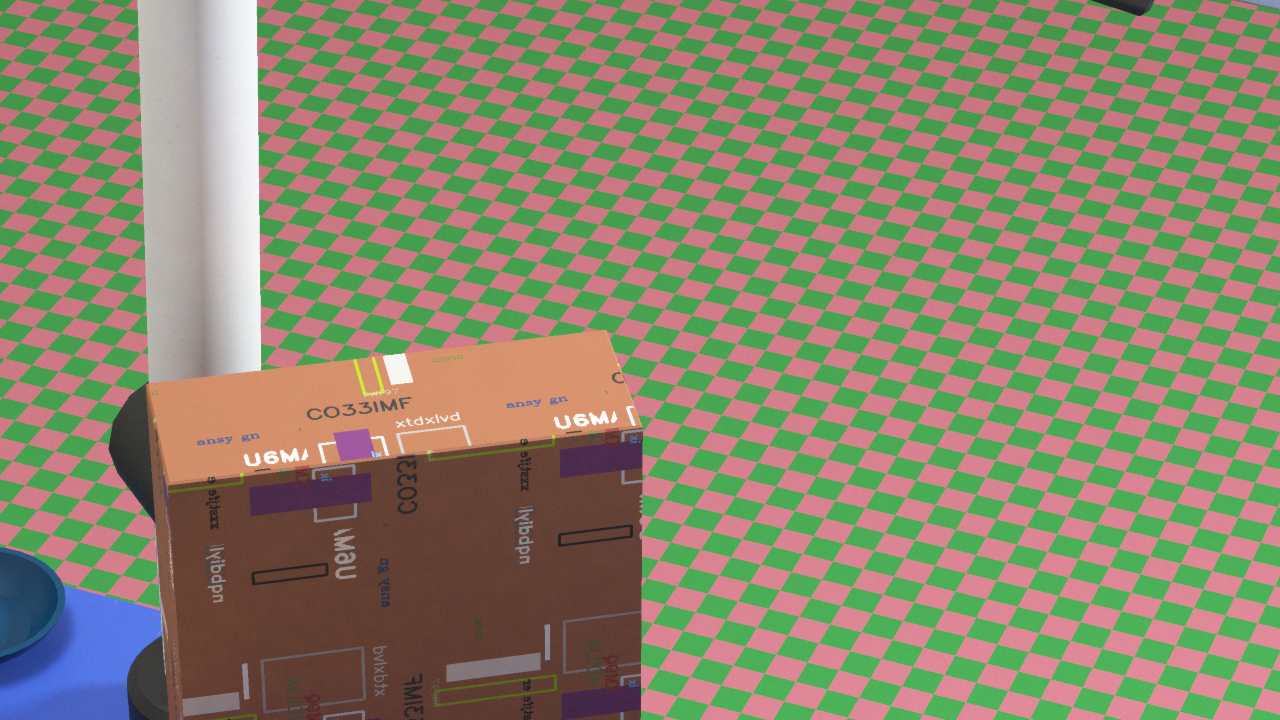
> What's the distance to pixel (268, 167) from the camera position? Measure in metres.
Roughly 3.36m.
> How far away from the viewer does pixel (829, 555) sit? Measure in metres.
Roughly 2.96m.
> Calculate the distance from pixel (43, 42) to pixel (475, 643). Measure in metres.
Looks like 2.00m.
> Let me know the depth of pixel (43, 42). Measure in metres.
It's roughly 3.51m from the lens.
